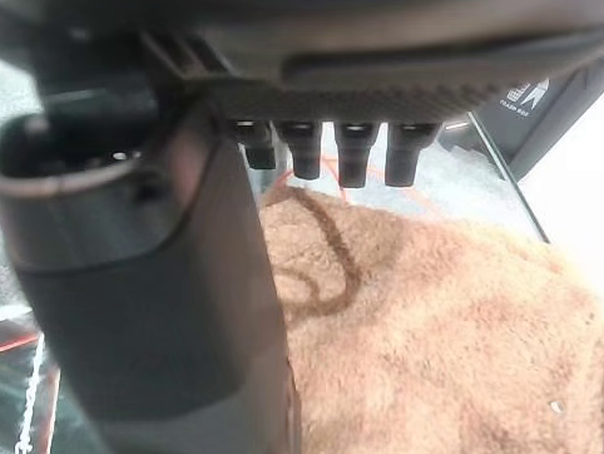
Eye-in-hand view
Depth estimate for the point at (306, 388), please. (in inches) 7.0 inches.
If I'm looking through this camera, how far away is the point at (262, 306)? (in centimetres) Approximately 7.4 centimetres.
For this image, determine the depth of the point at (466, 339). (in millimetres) The depth is 195 millimetres.
